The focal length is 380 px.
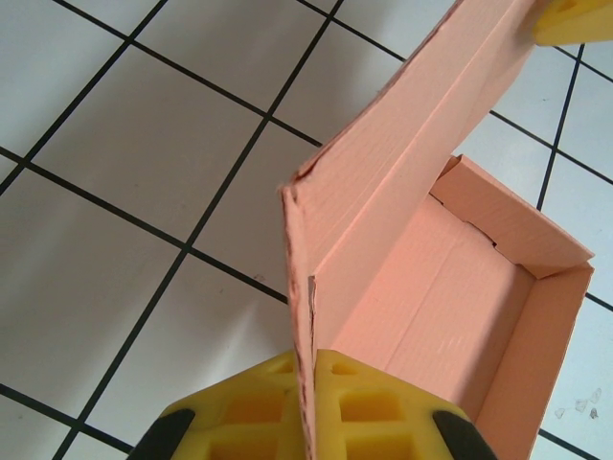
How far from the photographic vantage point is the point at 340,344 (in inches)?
8.45

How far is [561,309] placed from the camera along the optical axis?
0.22 m

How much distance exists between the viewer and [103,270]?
7.93 inches

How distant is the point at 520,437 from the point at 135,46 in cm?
31.5

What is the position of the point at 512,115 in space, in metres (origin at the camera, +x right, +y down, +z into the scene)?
(0.162, -0.091, 0.292)

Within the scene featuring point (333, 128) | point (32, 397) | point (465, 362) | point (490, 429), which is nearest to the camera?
point (32, 397)

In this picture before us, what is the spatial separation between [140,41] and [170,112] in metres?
0.05

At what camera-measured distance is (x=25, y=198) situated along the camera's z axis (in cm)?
20.2

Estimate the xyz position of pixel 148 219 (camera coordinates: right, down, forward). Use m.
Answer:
(-0.088, -0.007, 0.213)

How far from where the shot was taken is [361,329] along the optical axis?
0.22 meters

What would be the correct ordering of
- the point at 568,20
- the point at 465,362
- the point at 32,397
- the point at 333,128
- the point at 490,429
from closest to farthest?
the point at 568,20
the point at 32,397
the point at 490,429
the point at 465,362
the point at 333,128

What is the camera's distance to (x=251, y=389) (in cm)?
7.1

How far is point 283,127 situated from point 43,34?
155 millimetres

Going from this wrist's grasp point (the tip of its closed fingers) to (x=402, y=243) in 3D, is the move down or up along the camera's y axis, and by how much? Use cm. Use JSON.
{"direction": "up", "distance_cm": 2.7}

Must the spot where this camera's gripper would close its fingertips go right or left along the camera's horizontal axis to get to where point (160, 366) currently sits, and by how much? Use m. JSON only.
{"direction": "left", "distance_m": 0.076}

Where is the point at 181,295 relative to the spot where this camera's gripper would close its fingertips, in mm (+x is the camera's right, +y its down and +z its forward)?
(-69, 0, 113)

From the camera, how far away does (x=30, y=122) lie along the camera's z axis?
213 millimetres

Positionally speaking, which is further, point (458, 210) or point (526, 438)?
point (458, 210)

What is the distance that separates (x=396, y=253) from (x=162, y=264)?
0.454 feet

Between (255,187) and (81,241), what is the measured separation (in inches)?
3.94

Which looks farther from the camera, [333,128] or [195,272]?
[333,128]

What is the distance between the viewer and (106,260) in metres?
0.20

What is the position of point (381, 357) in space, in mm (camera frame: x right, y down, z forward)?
(44, 72, 218)

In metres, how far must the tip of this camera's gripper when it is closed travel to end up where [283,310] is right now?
0.12

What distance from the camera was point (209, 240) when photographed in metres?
0.22

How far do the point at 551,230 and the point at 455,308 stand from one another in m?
0.07

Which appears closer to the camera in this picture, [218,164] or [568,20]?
[568,20]
